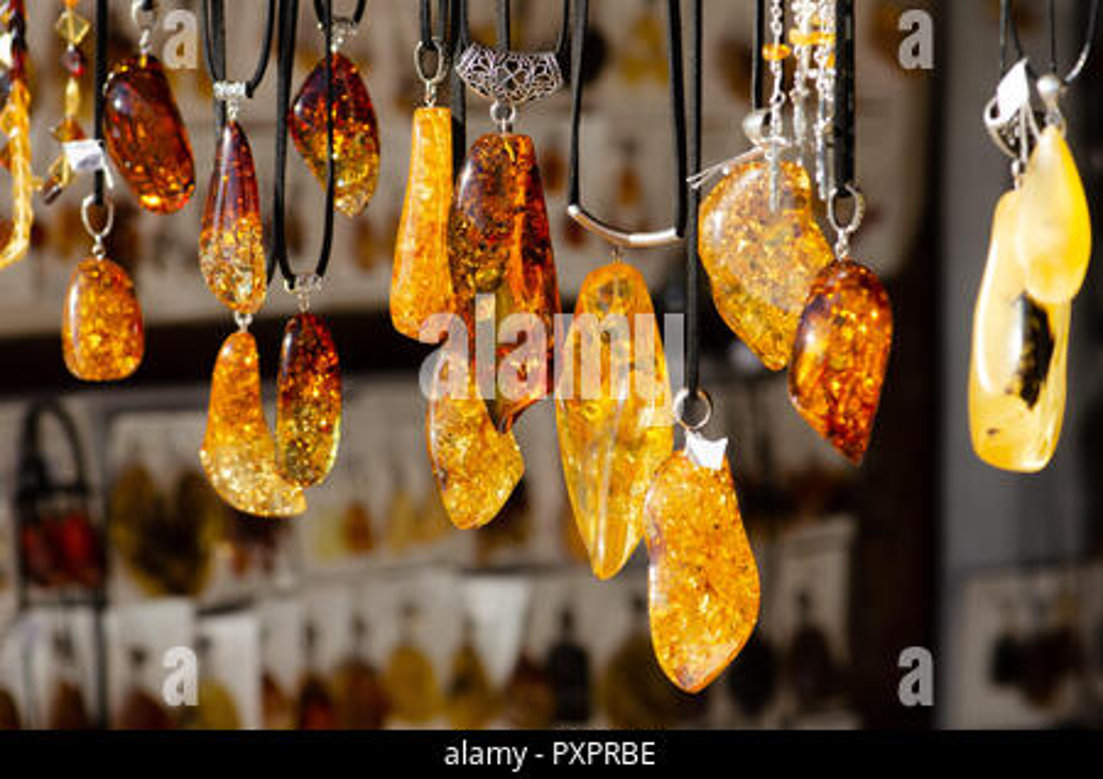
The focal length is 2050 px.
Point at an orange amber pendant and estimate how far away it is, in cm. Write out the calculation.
Pixel: (841, 356)
Edge pixels: (837, 447), (849, 260)
Apparent span = √((849 − 837)² + (447 − 260)²) = 187 px
Actual span ≈ 3.4 cm
Distance = focal length × actual span / apparent span = 2050 × 3.4 / 187 = 37.3 cm
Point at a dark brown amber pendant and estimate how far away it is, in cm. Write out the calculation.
Pixel: (148, 135)
Edge pixels: (128, 60), (170, 211)
Apparent span = √((170 − 128)² + (211 − 60)²) = 157 px
Actual span ≈ 3.4 cm
Distance = focal length × actual span / apparent span = 2050 × 3.4 / 157 = 44.4 cm
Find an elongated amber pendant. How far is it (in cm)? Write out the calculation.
Pixel: (614, 412)
Edge pixels: (609, 576), (616, 263)
Apparent span = √((616 − 609)² + (576 − 263)²) = 313 px
Actual span ≈ 6.0 cm
Distance = focal length × actual span / apparent span = 2050 × 6.0 / 313 = 39.3 cm
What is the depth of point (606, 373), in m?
0.393
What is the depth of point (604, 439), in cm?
39.4
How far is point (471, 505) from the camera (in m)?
0.418
